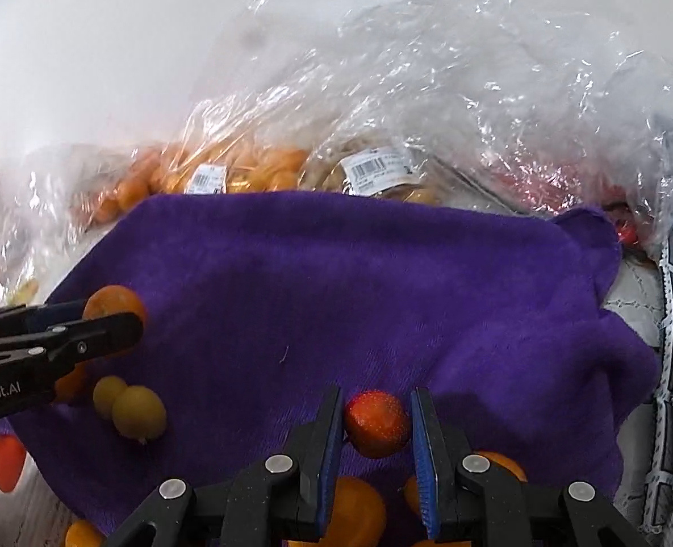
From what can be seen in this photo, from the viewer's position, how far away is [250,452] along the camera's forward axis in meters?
0.135

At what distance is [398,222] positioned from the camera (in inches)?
8.10

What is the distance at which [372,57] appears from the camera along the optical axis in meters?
0.263

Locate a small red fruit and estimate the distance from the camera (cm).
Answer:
(377,424), 10.2 cm

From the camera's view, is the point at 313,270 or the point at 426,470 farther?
the point at 313,270

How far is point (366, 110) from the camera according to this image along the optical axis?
0.264m

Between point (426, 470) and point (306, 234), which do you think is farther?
point (306, 234)

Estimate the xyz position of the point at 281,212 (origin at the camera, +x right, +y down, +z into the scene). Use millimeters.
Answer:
(-37, -41, 232)

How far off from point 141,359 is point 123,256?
0.106 meters

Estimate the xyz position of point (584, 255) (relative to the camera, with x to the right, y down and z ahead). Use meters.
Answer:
(0.130, -0.013, 0.153)

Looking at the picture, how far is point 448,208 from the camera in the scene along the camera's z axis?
195 mm

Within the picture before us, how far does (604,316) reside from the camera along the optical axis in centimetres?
11.6

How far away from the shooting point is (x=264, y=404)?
153 mm

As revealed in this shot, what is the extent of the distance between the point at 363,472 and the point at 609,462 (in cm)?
9.3

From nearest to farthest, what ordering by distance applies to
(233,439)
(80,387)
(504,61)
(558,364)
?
(558,364)
(233,439)
(80,387)
(504,61)

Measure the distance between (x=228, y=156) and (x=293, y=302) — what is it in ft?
0.604

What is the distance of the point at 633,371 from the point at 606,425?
27 millimetres

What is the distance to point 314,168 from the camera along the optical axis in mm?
267
